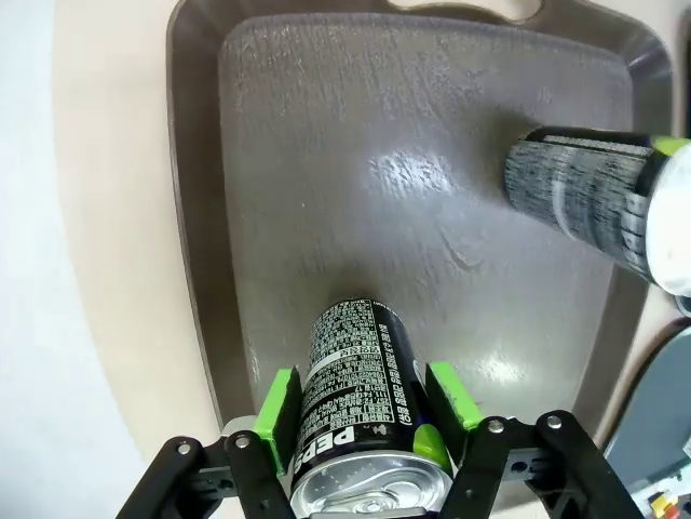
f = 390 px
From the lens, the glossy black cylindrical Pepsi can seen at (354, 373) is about 13 cm away.
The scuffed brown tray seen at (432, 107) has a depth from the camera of 18 cm.
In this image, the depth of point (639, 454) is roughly 34 cm.
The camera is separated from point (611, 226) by 11 cm.
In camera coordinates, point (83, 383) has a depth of 23 cm.
